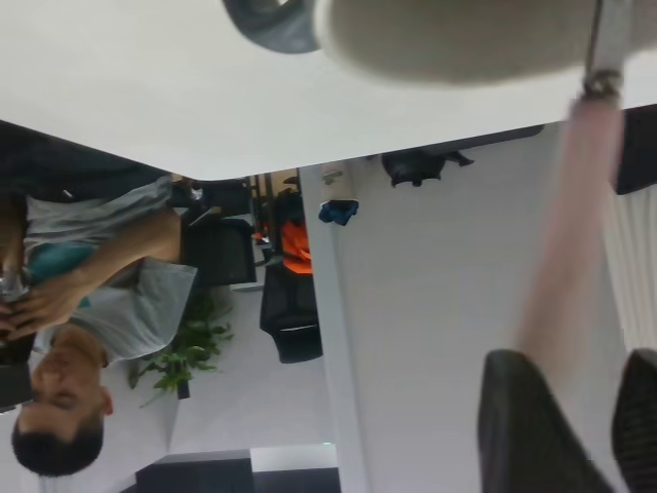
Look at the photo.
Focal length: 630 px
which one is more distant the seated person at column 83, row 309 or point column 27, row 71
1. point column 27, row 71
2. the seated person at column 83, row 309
2

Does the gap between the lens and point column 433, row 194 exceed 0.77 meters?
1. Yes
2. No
1

